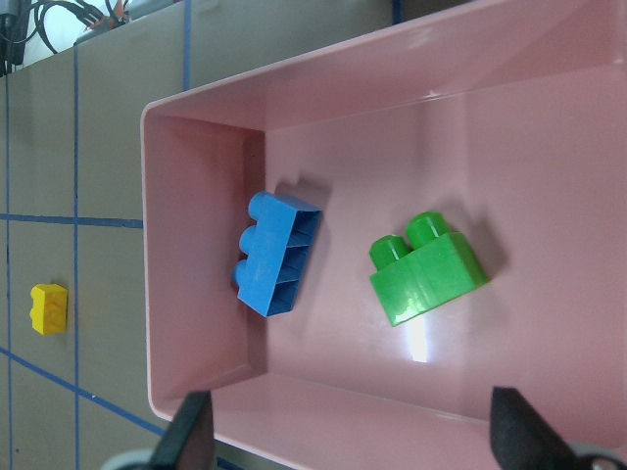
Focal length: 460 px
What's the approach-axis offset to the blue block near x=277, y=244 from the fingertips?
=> Around 8.5 inches to go.
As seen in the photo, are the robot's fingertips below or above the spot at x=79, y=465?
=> The robot's fingertips appear above the spot at x=79, y=465 in the photo.
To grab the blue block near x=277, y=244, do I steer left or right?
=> Should be left.
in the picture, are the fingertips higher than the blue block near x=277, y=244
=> No.
